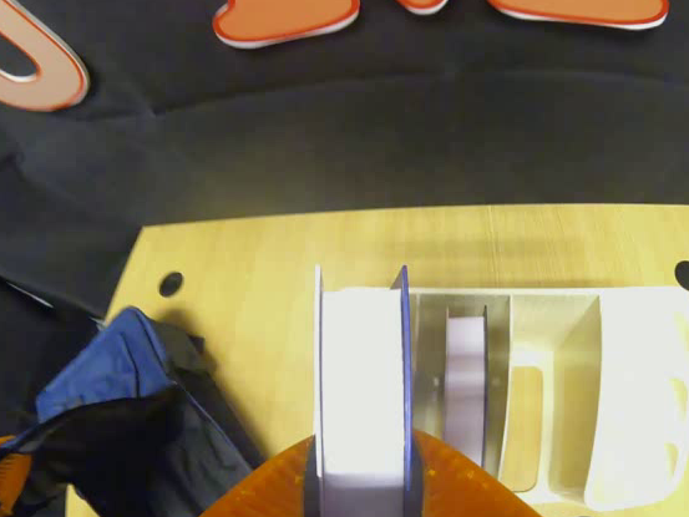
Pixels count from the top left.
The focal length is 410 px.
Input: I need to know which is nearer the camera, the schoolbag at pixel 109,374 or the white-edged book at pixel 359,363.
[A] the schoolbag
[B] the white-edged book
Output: B
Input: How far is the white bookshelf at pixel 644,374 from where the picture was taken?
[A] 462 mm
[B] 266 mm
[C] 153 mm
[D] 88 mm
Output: B
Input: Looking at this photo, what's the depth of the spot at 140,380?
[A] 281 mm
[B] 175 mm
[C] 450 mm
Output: C
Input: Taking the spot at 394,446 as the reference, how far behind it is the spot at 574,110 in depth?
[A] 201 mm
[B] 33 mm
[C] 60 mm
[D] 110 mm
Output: A
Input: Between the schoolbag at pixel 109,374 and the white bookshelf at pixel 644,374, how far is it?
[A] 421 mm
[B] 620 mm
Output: B
